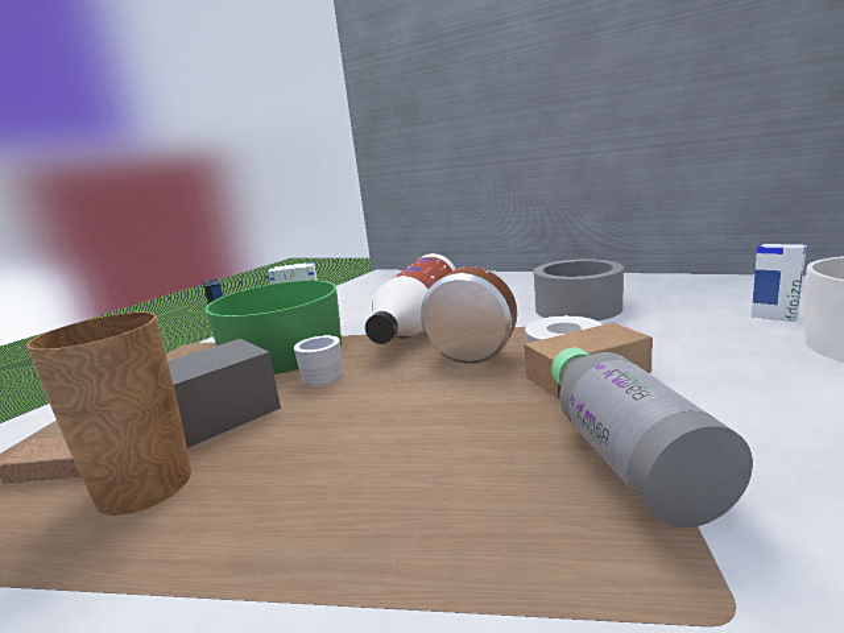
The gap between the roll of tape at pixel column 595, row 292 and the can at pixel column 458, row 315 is 98 millimeters.
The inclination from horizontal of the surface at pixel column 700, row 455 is 90 deg.
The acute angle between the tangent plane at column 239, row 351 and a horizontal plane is 0 deg.
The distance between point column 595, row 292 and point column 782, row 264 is 166 millimeters.
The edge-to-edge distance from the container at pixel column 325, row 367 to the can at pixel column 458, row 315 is 77 millimeters.
